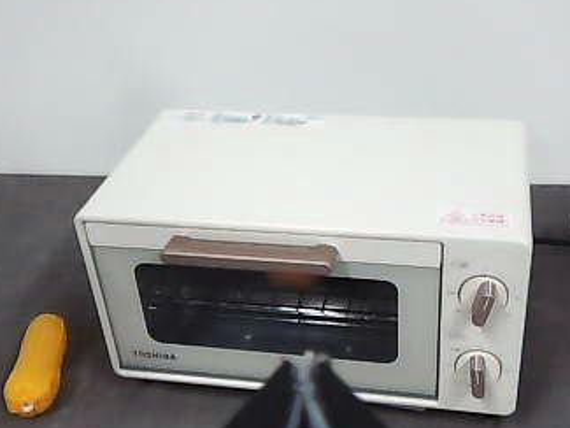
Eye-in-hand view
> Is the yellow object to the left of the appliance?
Yes, it's on the left.
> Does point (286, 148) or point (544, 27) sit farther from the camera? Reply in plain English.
I think point (544, 27).
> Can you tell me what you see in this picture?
A white toaster oven sits on a dark surface against a pale wall, with a yellow object to its left and the tip of my gripper at the bottom.
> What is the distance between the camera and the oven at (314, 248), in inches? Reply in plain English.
Estimated at 23.5 inches.
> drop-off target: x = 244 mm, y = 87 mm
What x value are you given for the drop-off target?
244 mm
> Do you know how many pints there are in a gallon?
There are 8 pints in a gallon.
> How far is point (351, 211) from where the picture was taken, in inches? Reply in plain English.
About 24.0 inches from the camera.
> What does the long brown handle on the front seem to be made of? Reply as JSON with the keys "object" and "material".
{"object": "handle", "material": "plastic"}
